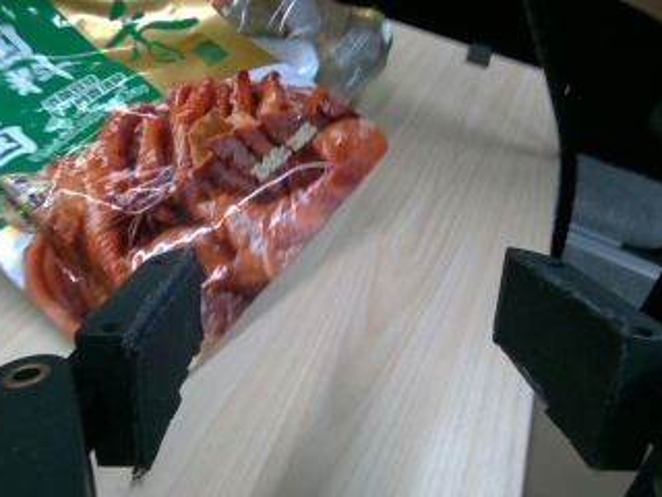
1. what is distance of the surface at (65, 278) to the camera
[cm] Leave out the unit.
16.8
2. How far away from the viewer does the surface at (379, 69) sit? [cm] Leave out the unit.
27.7
3. In this image, is the surface at (497, 425) over 10 cm away from the camera? (Y/N)
Y.
4. From the viewpoint of this shot, is the surface at (578, 201) under 200 cm away? (Y/N)
Y.
